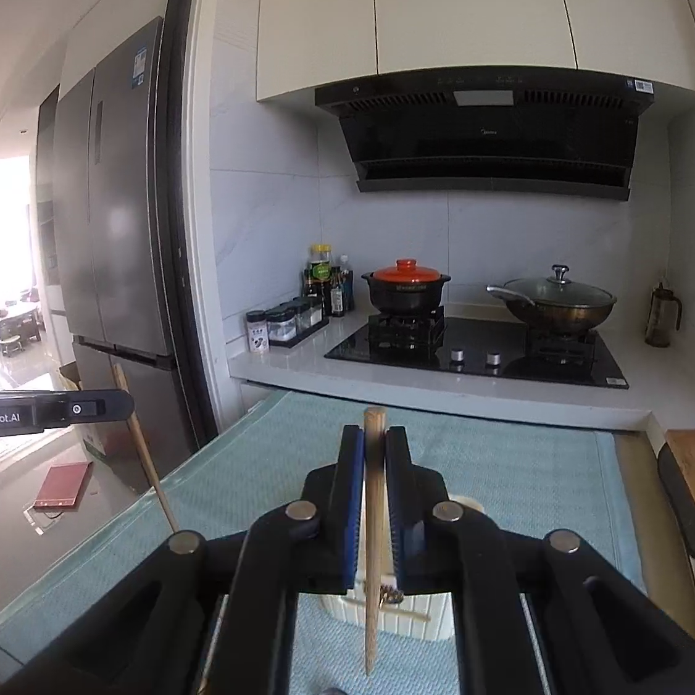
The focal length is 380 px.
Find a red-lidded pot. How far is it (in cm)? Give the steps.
Pixel: (407, 288)
Edges: (369, 287), (442, 287)
Size in the image = 442 - 369 = 73 px
Actual size ~ 20.1 cm
Distance = focal length * actual size / size in the image = 380 * 20.1 / 73 = 104.6 cm
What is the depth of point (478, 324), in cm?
117.9
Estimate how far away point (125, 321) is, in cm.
105.9
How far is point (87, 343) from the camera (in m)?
1.242
